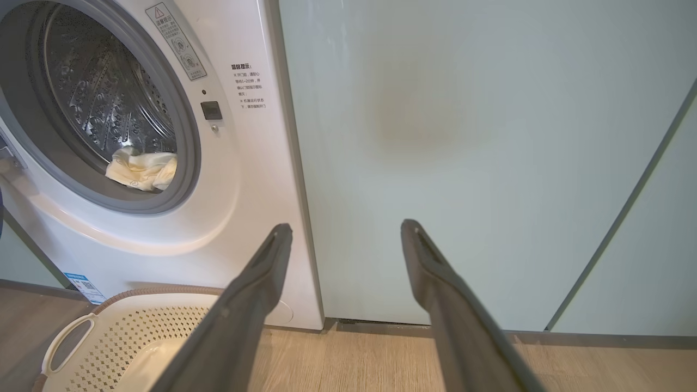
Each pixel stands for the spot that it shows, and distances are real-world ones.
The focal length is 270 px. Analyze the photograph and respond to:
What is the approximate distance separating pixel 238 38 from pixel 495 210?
1.192 feet

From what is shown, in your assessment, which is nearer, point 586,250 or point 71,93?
point 586,250

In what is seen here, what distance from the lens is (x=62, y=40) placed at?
0.398 metres

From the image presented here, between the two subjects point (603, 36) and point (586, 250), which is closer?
point (603, 36)

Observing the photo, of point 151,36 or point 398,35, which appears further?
point 151,36

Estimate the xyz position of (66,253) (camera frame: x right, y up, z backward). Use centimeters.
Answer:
(-57.6, -12.1, -51.8)

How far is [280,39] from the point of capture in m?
0.264

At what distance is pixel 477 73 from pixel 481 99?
0.027 m

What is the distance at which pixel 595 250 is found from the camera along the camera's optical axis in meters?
0.370

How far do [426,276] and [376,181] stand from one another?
0.265m

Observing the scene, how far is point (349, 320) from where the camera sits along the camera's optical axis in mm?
558

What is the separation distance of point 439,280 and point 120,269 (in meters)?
0.668

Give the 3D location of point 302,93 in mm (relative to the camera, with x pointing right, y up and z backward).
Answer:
(-49, 111, -289)

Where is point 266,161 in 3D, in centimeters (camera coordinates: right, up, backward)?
(-10.3, 4.2, -34.0)

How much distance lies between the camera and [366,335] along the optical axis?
575mm

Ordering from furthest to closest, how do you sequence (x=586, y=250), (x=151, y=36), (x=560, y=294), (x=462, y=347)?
(x=560, y=294) > (x=586, y=250) > (x=151, y=36) > (x=462, y=347)

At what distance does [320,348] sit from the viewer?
1.813 feet

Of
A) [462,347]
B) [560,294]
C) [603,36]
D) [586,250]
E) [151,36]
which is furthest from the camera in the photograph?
[560,294]

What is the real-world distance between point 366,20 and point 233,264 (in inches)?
16.48

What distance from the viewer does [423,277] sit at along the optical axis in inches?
3.19

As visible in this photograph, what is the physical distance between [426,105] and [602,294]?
44.5 centimetres

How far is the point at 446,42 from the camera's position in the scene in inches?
9.84

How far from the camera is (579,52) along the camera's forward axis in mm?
244
